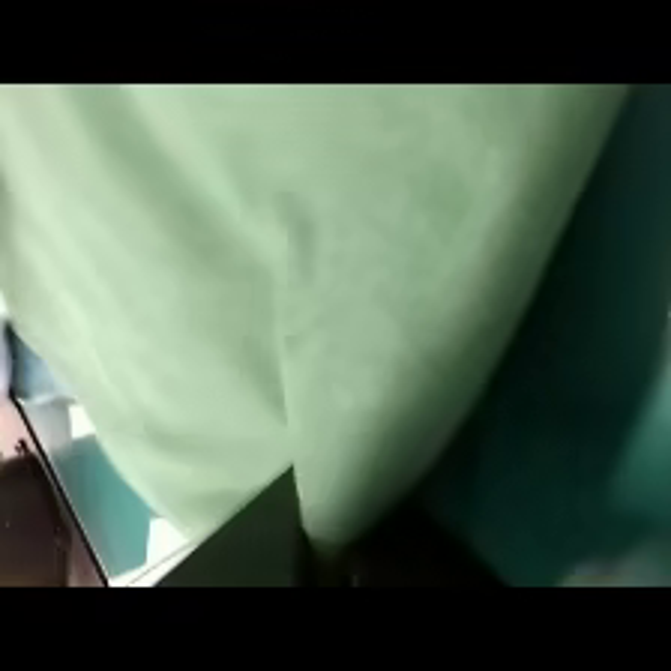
Query: What is the direct line distance between point (22, 561) and point (244, 561) in cm?
Result: The distance is about 47.5 centimeters.
Query: How far is point (244, 561) from where the picture was taken in cm?
Result: Point (244, 561) sits about 11.1 centimeters away.
Query: When you look at this picture and think about how far things are from the camera, which would you say is nearer, point (274, 534) or point (19, 363)?
Result: Point (274, 534) is closer.
Query: How far into the scene is point (73, 528), counting from the camera in cm?
Result: It's 53.1 centimeters away.
Query: How far is point (112, 561) from where the picture was taken in cm?
Result: 47.3 centimeters or so.
